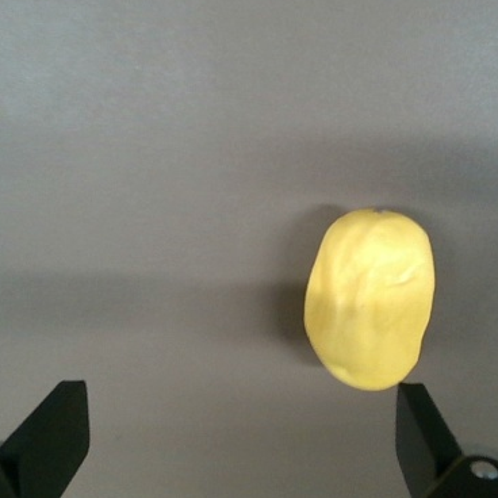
To face the potato seen at [370, 294] head-on, the hand should translate 4.9 cm right and 2.6 cm up.
Projected onto the approach axis, the distance from the fingertips to the potato seen at [370, 294] comes to 5.5 cm.
